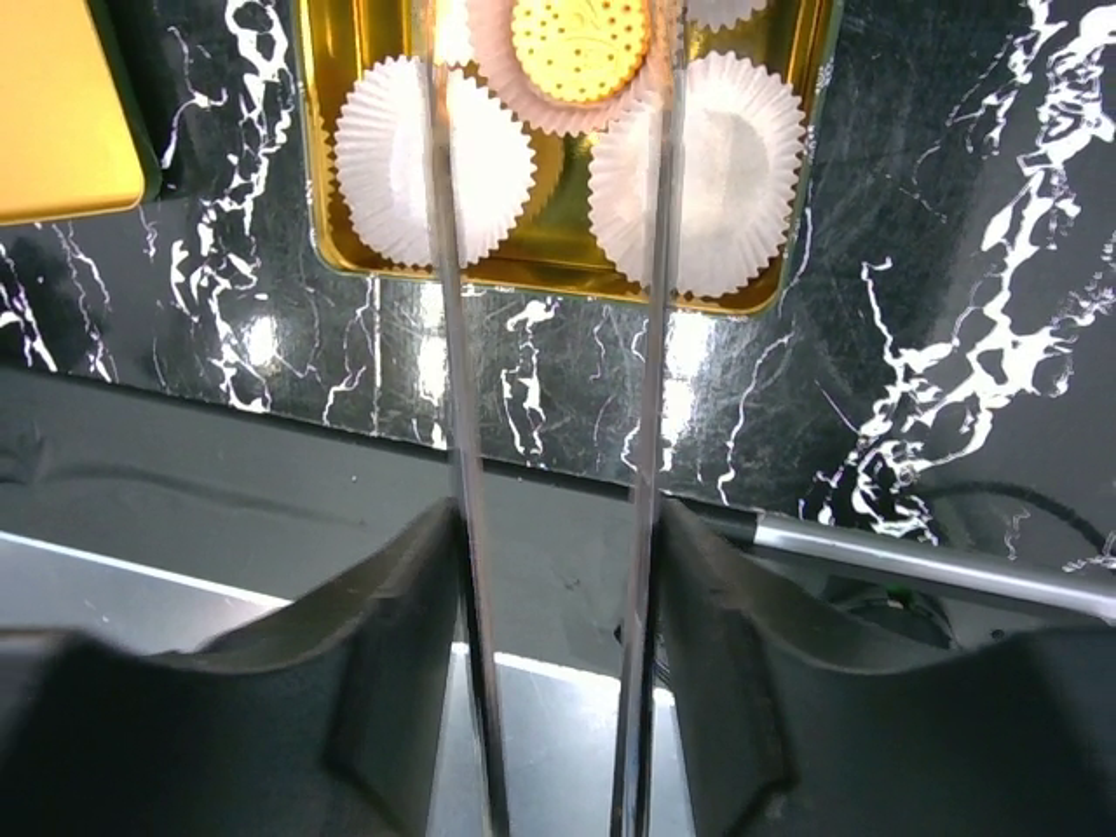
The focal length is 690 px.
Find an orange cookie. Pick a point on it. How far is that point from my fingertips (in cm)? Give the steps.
Where the fingertips would meet: pixel (556, 515), depth ≈ 14.9 cm
Orange cookie: pixel (579, 42), depth ≈ 23.0 cm
Ahead = object depth - fingertip depth = 23.0 - 14.9 = 8.1 cm
Right of the fingertips ≈ 0.7 cm
Down from the fingertips ≈ -14.9 cm
Distance = sqrt(ahead^2 + right^2 + down^2) = sqrt(8.1^2 + 0.7^2 + (-14.9)^2) = 17.0 cm
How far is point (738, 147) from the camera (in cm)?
22.7
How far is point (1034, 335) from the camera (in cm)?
26.5
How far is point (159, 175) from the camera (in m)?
0.307
